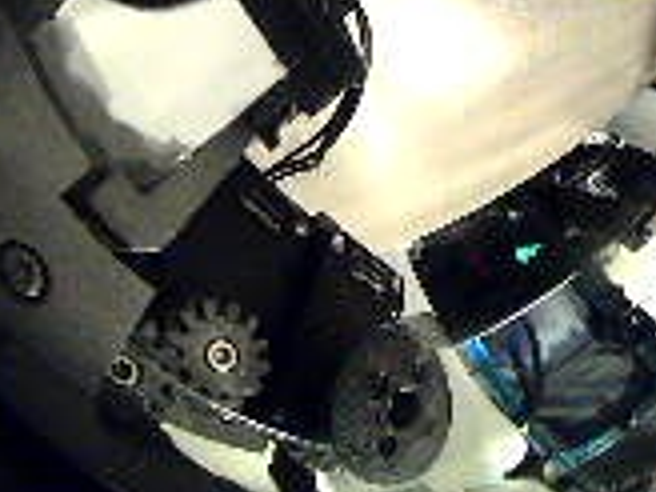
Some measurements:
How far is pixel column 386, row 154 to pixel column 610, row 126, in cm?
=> Just about 44.1 cm.
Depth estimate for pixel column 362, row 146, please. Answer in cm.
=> Maybe 16.2 cm.
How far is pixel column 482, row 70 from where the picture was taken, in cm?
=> 13.4 cm or so.
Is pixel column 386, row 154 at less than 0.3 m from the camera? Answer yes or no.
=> Yes
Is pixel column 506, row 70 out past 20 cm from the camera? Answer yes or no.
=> No
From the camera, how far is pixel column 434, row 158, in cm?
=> Somewhere near 18.6 cm.
